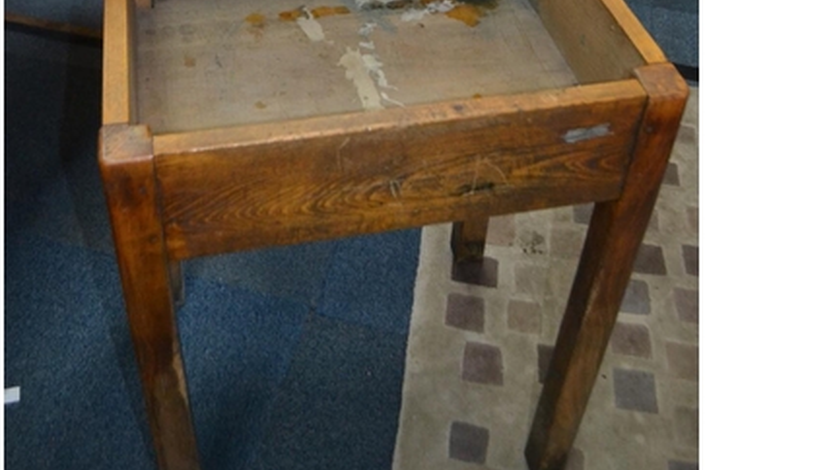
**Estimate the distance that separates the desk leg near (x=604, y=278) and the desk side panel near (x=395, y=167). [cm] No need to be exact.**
30

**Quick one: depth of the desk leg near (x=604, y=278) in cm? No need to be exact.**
153

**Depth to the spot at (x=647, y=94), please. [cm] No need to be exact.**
141

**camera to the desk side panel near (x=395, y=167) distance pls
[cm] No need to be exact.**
139

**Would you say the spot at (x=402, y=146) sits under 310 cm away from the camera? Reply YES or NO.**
YES

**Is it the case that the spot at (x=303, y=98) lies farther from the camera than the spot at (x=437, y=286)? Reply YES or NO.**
NO

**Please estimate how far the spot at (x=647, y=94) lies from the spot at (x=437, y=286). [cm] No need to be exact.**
73

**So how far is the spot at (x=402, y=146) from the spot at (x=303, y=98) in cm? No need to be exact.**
23

